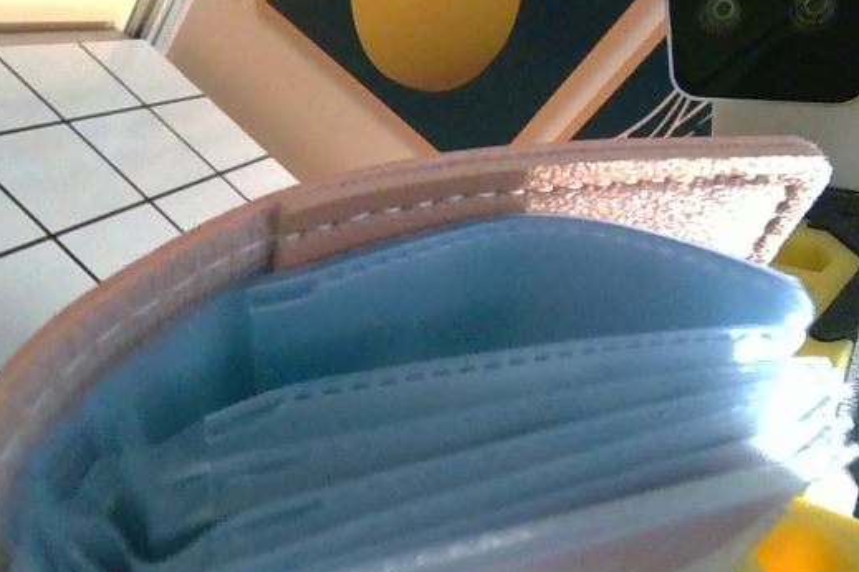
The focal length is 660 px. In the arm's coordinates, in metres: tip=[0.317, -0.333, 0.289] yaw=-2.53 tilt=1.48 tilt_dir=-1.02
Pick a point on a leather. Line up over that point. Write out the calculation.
Leather: pixel (727, 195)
Going straight down, the gripper lands at: (394, 491)
Offset right in the picture ≈ 0.012 m
Offset up in the picture ≈ 0.014 m
Picture right, in the arm's axes = (cos(yaw), sin(yaw)) = (cos(-2.53), sin(-2.53)) = (-0.819, -0.574)
Picture up, in the arm's axes = (-sin(yaw), cos(yaw)) = (0.574, -0.819)
Move = offset right * picture right + offset up * picture up = 0.012 * (-0.819, -0.574) + 0.014 * (0.574, -0.819) = (-0.002, -0.018) m
Target = tip + move = (0.317, -0.333) + (-0.002, -0.018) = (0.315, -0.351) m
Distance to move = sqrt((-0.002)^2 + (-0.018)^2) = 0.018 m
Lined up before the move (within 0.02 m)? 0.018 < 0.02, so yes
